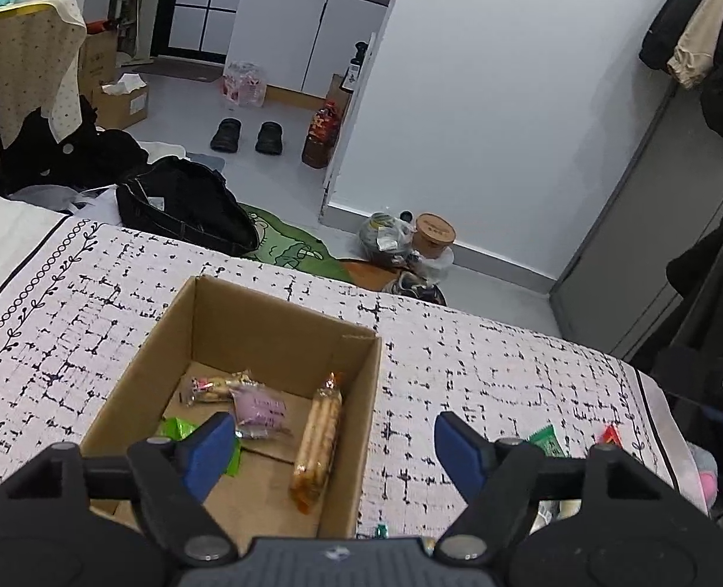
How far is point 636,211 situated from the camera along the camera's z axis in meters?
1.205

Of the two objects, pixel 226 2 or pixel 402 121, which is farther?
pixel 226 2

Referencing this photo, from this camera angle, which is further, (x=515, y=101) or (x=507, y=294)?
(x=507, y=294)

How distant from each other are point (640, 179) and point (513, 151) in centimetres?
45.6

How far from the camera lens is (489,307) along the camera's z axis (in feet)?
4.707

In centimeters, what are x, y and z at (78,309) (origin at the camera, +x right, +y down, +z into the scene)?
(-28.1, 1.3, 37.2)

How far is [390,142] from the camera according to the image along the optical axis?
131.5 centimetres

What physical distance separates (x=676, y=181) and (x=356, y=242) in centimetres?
106.5

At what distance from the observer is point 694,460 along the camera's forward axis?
1.301ft

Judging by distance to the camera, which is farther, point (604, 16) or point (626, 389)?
point (604, 16)

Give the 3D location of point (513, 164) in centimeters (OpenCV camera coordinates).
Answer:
(49.7, -42.2, 132.4)

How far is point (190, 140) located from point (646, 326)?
1829mm

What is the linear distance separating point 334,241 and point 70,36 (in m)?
1.008

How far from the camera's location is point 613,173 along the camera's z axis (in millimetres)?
1291

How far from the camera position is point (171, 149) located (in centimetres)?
154.4

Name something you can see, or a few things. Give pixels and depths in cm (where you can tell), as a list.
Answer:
- bright green packet (180, 432)
- open corrugated cardboard box (247, 393): 33.0 cm
- long clear-wrapped biscuit stick pack (319, 440)
- white bedspread (489, 370): 47.6 cm
- small cellophane-wrapped pastry (212, 386): 33.5 cm

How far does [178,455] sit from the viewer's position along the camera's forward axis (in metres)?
0.094

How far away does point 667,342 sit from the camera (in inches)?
24.71
